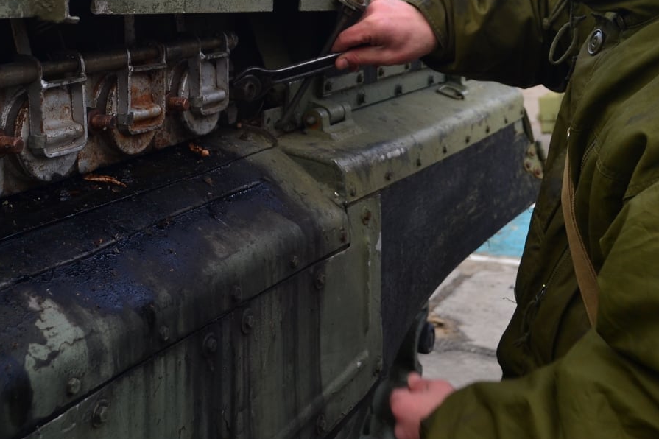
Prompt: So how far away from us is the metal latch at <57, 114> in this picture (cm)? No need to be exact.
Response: 172

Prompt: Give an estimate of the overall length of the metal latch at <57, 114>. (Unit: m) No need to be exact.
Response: 0.13

